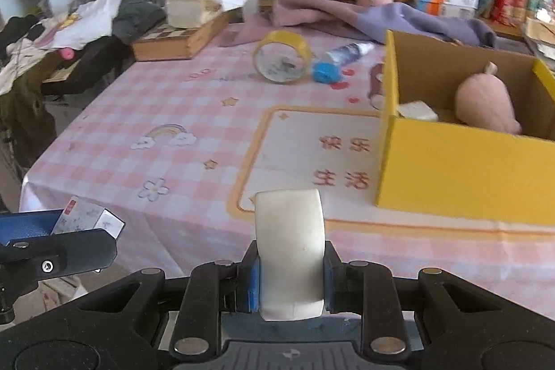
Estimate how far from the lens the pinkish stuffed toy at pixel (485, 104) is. I'd say 372mm.
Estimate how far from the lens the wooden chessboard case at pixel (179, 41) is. I'd say 624mm.
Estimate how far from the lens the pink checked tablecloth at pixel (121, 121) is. I'd say 502mm.
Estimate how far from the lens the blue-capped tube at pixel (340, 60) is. I'd say 563mm.
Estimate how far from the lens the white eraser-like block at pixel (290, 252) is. I'd say 120mm.
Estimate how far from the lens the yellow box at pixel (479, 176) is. I'd say 283mm.
